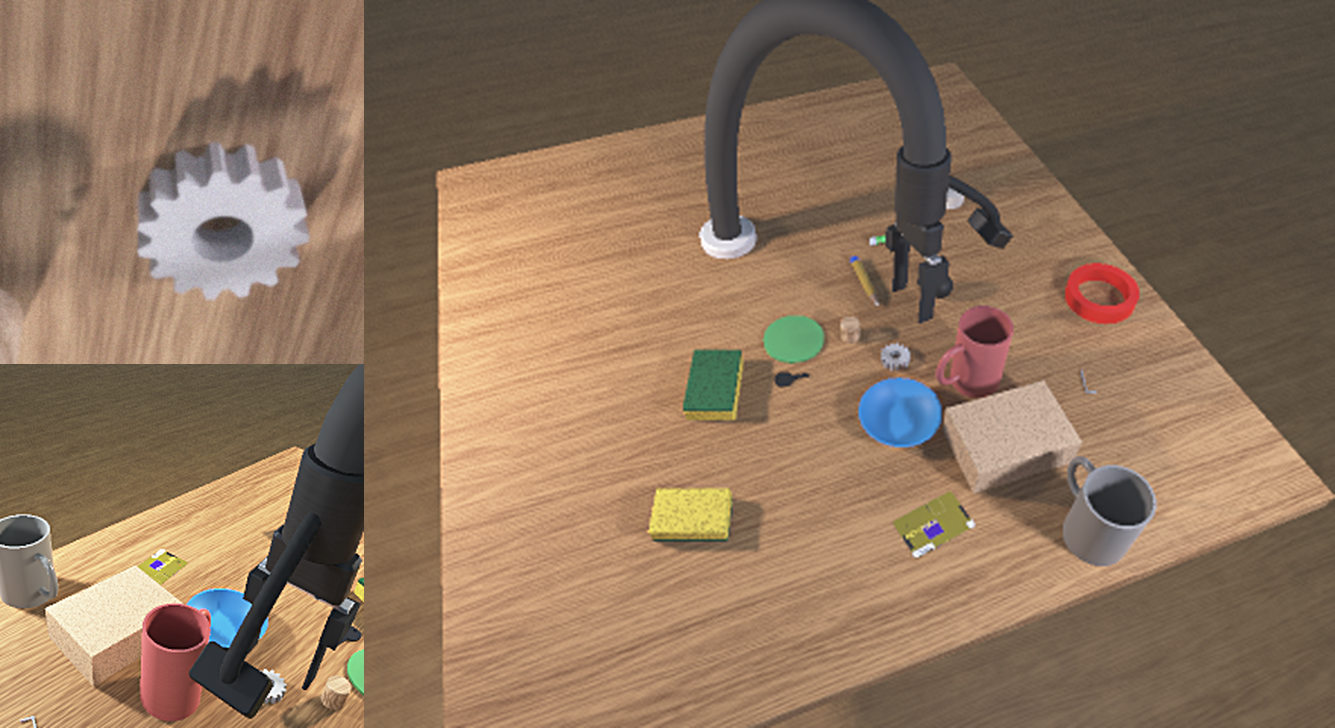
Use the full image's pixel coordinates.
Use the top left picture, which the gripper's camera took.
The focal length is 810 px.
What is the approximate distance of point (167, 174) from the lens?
20.1cm

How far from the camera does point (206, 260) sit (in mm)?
206

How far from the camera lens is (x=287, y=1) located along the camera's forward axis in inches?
6.89

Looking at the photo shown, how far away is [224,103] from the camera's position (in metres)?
0.19

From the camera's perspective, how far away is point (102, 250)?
8.60 inches

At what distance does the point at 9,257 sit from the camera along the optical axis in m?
0.22

